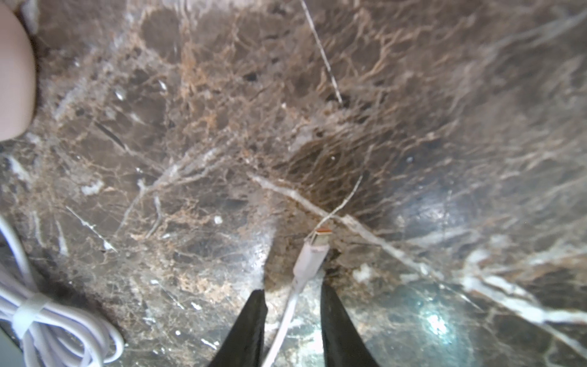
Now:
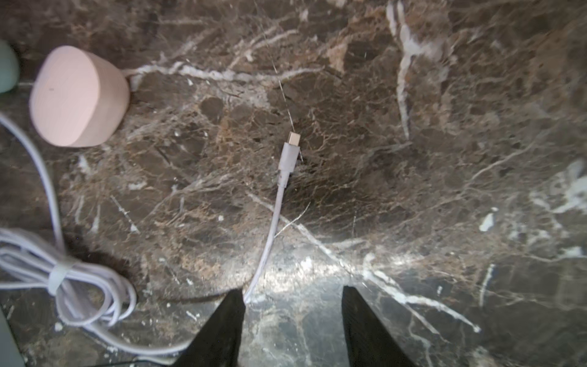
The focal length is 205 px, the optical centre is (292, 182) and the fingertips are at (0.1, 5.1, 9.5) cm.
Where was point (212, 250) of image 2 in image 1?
[217, 265]
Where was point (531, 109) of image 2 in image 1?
out of view
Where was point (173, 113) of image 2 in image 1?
[104, 60]
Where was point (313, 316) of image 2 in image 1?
[377, 343]
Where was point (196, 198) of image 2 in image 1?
[176, 194]
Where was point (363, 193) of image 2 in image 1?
[468, 144]
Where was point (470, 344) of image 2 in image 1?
out of view
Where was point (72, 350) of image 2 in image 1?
out of view
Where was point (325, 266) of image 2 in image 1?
[395, 275]
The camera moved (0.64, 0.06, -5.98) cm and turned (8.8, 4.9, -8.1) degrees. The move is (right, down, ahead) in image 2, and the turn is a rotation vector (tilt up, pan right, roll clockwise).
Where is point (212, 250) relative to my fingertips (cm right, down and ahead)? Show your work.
Match in image 1: (217, 265)
Lens distortion: small
With the camera's turn undone = (217, 265) rotated by (-8.8, -4.9, 8.1) degrees = (175, 294)
Parallax in y = 294 - 250 = 44 px
Pixels from centre = 294 - 182 = 112 px
Depth = (focal length * move down - pixels from centre * move ahead) / parallax = (205 * 0.06 - 112 * (-5.98)) / 44 = (12.3 - (-669.76)) / 44 = 682.06 / 44 = 15.5 cm
Right of the camera ~ -6.0 cm
Down from the camera ~ 4.8 cm
From the fingertips = (right, down, depth) - fingertips = (-6.0, 4.8, 15.5) - (0.1, 5.1, 9.5) = (-6.1, -0.3, 6.0) cm
Would the fingertips close on that exact spot? no
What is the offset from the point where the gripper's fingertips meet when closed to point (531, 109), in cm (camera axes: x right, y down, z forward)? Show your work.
Match in image 1: out of view, so can't triangulate
Depth ~ 11.2 cm
Right of the camera ~ 13.1 cm
Down from the camera ~ -3.7 cm
From the fingertips = (right, down, depth) - fingertips = (13.1, -3.7, 11.2) - (0.1, 5.1, 9.5) = (13.0, -8.8, 1.7) cm
Would the fingertips close on that exact spot? no
